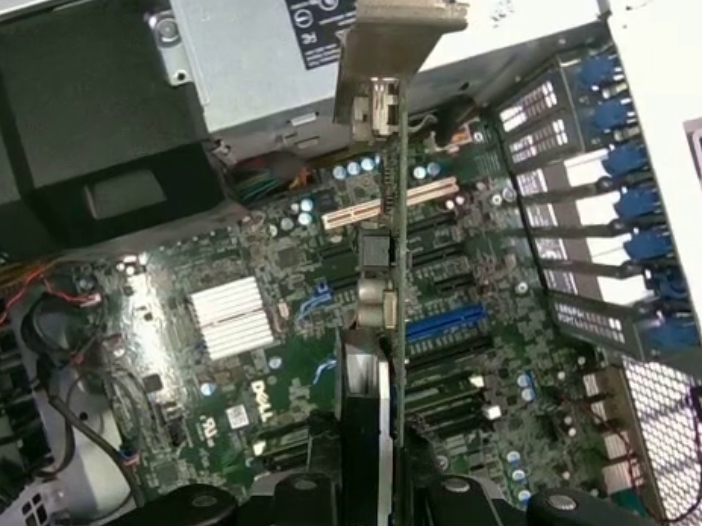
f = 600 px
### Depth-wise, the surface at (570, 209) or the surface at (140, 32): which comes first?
The surface at (140, 32) is in front.

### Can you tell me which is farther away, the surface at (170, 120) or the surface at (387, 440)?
The surface at (170, 120), it's more distant.

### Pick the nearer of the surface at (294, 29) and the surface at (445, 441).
The surface at (294, 29) is closer to the camera.

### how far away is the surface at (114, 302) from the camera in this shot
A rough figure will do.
I'd estimate 372 mm.

